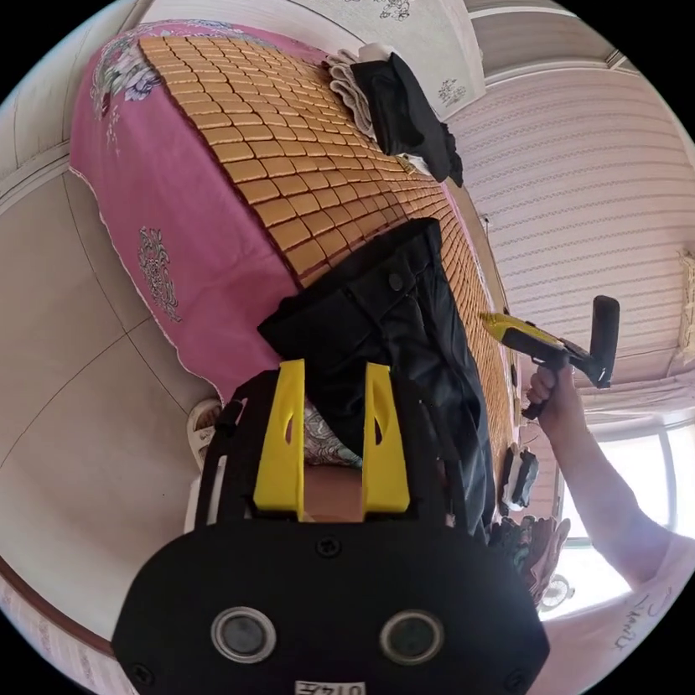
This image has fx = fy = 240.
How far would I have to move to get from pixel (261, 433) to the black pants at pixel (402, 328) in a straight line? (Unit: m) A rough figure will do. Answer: ~0.21 m
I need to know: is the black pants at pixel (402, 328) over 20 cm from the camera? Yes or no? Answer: yes
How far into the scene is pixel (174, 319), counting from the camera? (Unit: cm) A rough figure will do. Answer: ~28 cm
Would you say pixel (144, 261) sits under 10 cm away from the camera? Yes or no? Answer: no
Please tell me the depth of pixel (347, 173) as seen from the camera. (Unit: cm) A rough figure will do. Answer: ~28 cm
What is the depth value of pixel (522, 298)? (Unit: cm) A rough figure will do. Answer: ~184 cm
